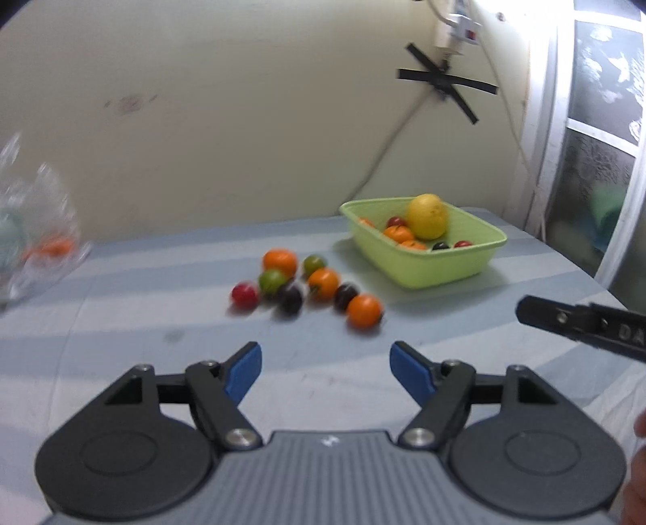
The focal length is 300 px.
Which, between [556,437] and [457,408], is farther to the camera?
[457,408]

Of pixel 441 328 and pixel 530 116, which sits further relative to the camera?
pixel 530 116

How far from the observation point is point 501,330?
261mm

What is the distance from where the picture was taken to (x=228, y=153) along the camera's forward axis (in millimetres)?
406

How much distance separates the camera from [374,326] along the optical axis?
266 millimetres

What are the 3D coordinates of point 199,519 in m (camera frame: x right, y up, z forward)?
(-0.021, -0.040, 0.034)

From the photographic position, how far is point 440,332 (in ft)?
0.854

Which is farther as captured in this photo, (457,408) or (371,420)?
(371,420)

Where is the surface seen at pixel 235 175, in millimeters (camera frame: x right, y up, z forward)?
(-144, 157, 428)

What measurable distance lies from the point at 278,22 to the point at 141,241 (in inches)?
15.46

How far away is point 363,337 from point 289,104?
0.348m

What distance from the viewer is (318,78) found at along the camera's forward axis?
1.238ft

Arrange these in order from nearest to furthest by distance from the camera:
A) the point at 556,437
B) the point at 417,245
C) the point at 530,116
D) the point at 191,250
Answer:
the point at 556,437, the point at 417,245, the point at 191,250, the point at 530,116

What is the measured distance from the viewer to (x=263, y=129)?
1.314 ft

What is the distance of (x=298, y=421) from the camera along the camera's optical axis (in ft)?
0.605

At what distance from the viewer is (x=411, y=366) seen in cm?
11.8

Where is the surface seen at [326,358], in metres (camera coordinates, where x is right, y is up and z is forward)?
(-0.003, -0.064, 0.233)

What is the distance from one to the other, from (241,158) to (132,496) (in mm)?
452

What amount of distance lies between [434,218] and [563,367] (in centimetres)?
25.0

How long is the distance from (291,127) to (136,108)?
0.792 feet

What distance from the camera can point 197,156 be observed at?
1.288ft

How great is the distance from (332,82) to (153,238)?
0.370 meters

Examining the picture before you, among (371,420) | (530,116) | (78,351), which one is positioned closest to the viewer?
(371,420)
